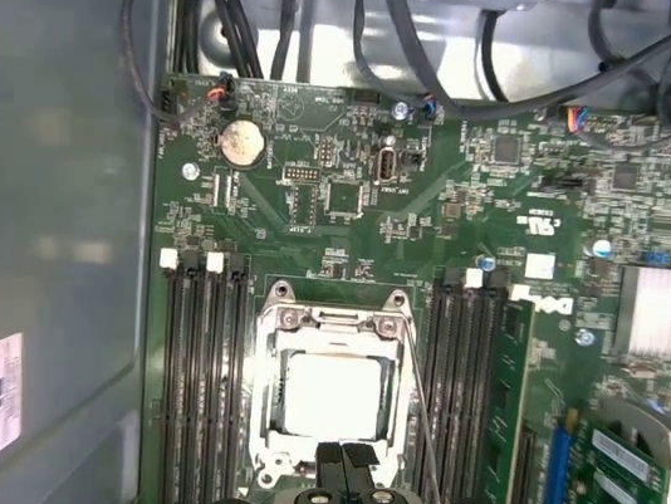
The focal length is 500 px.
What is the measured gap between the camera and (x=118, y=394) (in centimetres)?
21.0

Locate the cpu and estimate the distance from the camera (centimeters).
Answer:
(334, 394), 23.5 centimeters

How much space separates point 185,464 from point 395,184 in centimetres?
17.1

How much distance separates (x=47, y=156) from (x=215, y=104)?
0.354ft

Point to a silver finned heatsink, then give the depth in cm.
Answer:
(667, 311), 23.4 cm

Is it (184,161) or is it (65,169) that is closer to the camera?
(65,169)

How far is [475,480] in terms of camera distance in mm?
247

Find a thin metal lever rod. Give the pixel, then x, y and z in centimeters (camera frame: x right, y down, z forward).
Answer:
[419, 394], at (4.1, 7.0, 24.3)

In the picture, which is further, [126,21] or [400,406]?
[400,406]

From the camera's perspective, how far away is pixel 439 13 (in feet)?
0.819

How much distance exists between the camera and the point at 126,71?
0.193m

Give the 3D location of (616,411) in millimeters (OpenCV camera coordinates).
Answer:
(120, 69, 214)

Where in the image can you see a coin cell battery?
(243, 145)

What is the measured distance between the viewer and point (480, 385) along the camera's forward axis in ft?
0.801

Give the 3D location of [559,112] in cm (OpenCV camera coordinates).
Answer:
(10.1, -6.3, 23.1)

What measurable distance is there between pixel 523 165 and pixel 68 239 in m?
0.199

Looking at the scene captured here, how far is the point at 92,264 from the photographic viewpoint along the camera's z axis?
176 millimetres

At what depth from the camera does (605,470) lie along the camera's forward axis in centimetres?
21.1

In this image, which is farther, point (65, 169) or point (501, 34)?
point (501, 34)

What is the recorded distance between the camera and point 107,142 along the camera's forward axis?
0.181m

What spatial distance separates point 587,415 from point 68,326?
225mm
